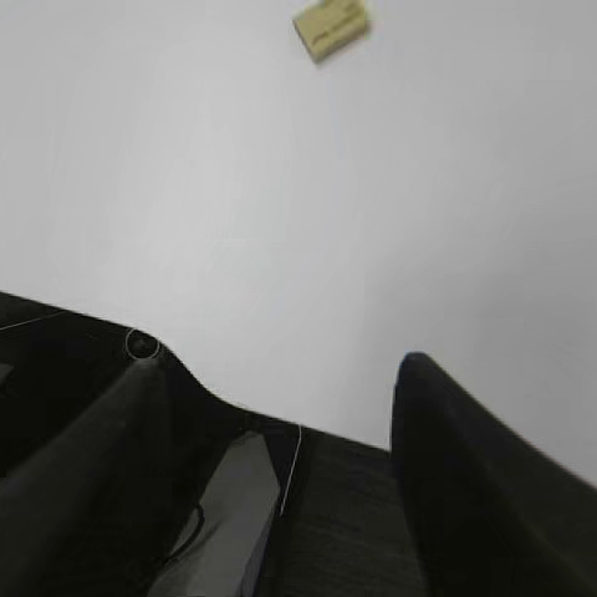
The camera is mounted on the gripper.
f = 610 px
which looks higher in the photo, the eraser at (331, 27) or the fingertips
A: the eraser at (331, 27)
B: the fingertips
A: the eraser at (331, 27)
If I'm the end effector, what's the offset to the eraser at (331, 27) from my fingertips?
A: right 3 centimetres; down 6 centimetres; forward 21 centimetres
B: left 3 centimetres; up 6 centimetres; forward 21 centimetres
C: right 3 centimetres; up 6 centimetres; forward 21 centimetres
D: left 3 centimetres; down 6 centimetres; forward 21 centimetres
C: right 3 centimetres; up 6 centimetres; forward 21 centimetres
